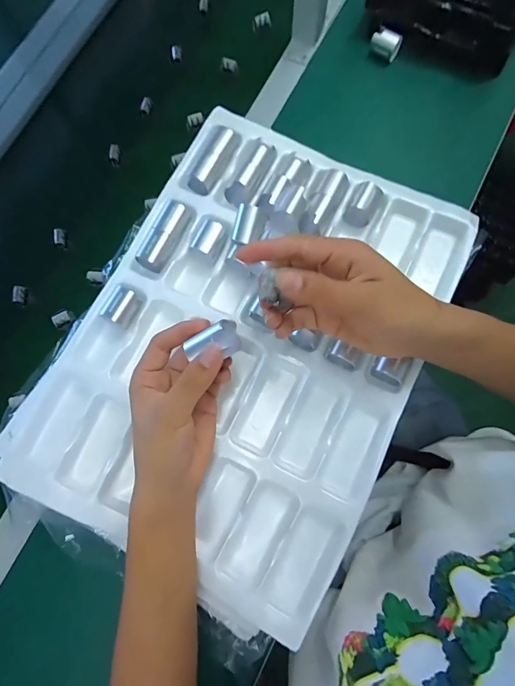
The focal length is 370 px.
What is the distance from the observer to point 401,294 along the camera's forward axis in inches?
10.74

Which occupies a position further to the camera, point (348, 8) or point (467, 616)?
point (348, 8)

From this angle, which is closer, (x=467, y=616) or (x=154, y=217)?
(x=467, y=616)

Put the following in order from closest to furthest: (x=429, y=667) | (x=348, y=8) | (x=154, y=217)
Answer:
(x=429, y=667)
(x=154, y=217)
(x=348, y=8)

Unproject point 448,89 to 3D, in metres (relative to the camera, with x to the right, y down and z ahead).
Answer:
(0.273, -0.364, 0.561)

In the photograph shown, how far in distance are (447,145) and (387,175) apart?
0.322ft

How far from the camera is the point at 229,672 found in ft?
1.170

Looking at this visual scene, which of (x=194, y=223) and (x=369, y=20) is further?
(x=369, y=20)

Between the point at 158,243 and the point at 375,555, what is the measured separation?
388 millimetres

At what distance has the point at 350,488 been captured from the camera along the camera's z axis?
0.328m

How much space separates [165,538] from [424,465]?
1.155ft

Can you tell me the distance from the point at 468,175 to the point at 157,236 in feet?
1.616

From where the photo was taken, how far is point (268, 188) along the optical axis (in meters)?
0.400

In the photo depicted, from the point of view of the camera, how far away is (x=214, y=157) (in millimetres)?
406

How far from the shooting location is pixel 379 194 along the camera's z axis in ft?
1.348

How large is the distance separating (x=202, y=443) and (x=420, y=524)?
24.5 centimetres

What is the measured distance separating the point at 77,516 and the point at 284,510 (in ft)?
0.635

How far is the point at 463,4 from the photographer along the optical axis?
0.532 metres

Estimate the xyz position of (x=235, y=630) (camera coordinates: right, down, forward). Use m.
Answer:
(-0.021, 0.273, 0.333)

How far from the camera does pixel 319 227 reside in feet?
1.273

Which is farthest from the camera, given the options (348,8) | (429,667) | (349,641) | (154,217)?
(348,8)

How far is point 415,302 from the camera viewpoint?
275 mm

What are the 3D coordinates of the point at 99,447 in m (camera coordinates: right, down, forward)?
(-0.155, 0.103, 0.347)
